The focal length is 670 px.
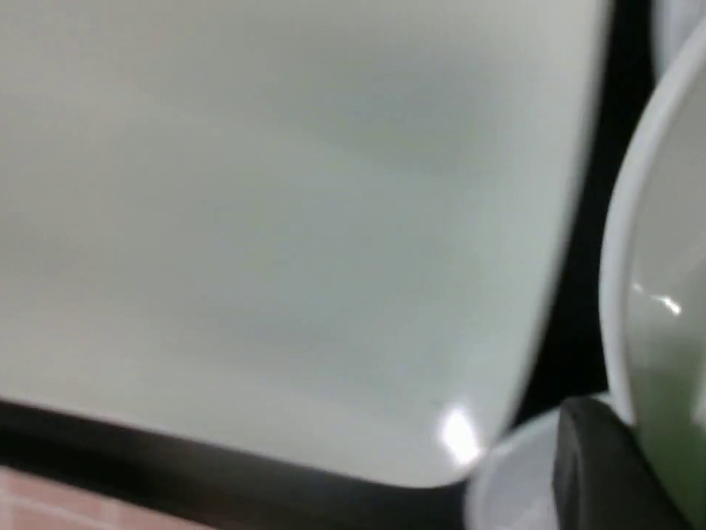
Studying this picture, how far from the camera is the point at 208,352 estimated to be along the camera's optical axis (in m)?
0.226

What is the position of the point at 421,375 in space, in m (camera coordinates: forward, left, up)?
(0.212, -0.022, -0.036)

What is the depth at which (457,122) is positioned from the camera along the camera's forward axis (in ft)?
0.579

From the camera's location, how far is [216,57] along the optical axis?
0.178m

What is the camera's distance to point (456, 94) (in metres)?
0.173

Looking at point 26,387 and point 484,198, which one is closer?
point 484,198

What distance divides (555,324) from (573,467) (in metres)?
0.115

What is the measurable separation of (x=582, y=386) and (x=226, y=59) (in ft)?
0.470

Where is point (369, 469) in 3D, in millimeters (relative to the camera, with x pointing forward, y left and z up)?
(214, -5, -66)

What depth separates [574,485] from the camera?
0.282 ft

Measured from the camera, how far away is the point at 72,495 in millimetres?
277

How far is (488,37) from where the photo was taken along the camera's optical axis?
6.50 inches

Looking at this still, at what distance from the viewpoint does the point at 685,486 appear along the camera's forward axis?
0.095 m

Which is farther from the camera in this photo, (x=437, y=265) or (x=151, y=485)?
(x=151, y=485)

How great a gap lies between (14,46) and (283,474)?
0.161 m

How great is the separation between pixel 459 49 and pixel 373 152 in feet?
0.116

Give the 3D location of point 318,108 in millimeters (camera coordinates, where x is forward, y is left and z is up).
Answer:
(181, 9, 42)

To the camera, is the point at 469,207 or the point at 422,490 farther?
the point at 422,490

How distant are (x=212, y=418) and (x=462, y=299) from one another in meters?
0.094

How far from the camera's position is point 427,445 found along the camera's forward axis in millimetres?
212

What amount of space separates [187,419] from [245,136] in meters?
0.100
